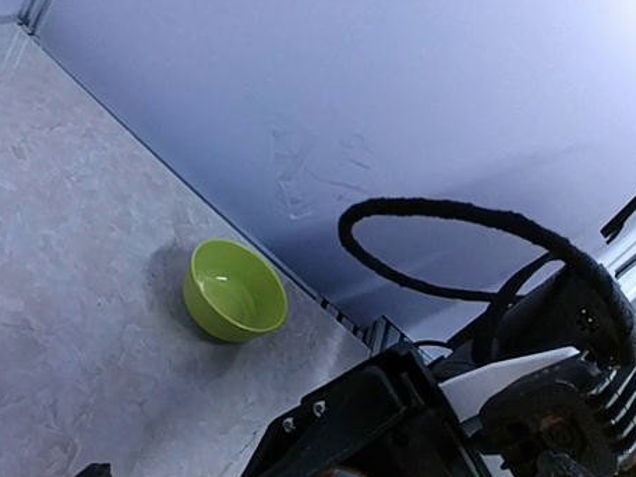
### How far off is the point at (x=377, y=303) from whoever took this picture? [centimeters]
about 72.0 cm

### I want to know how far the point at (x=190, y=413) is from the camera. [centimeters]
about 39.8 cm

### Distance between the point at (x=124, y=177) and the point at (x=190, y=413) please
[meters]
about 0.292 m

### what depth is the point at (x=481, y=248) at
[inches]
about 25.5 in

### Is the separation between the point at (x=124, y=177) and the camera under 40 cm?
no

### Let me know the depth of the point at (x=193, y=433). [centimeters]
about 38.5 cm

